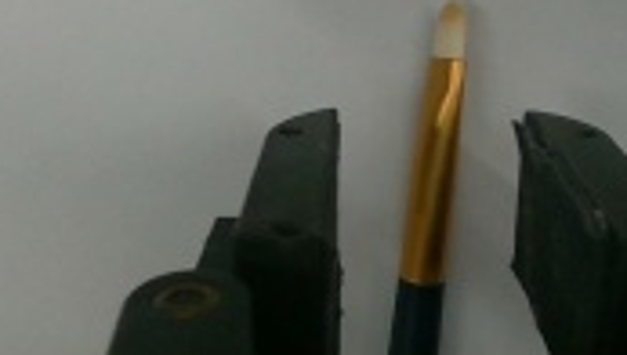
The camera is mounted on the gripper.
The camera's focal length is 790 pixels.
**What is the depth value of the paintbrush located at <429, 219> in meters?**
0.122 meters

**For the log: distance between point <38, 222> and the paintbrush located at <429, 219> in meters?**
0.063 meters

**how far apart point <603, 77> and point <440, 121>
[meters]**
0.027 meters

